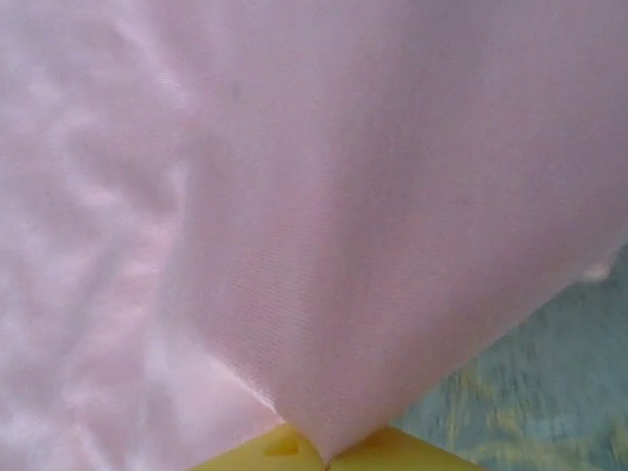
The point at (286, 458) is at a depth of 0.08 metres.
A string stretched from the point at (617, 72) to the point at (286, 458) would measure 0.10 metres.
Looking through the camera, the point at (431, 168) is about 0.12 metres away.
The depth of the point at (309, 219) is 0.13 metres.
The direct distance between the point at (431, 168) and the point at (309, 219) works out to 0.03 metres.
The camera's distance to the point at (458, 236) comes out to 0.12 metres.
